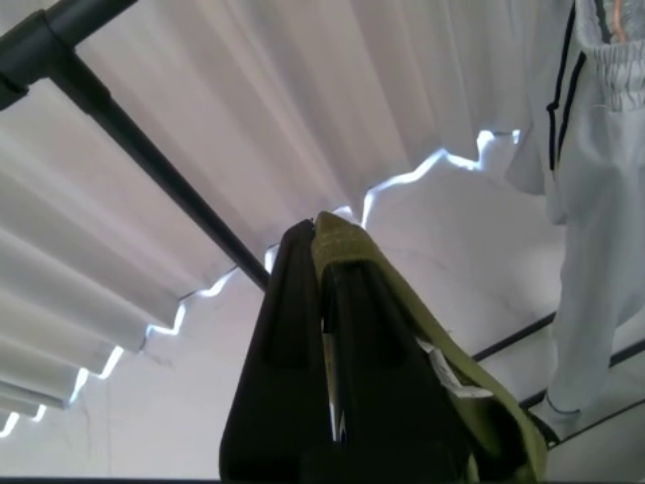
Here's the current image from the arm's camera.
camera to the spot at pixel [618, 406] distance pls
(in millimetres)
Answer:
989 mm
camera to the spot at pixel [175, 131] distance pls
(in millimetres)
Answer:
1097 mm
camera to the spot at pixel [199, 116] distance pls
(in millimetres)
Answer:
1094 mm
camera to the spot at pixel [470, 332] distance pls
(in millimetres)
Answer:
1183 mm
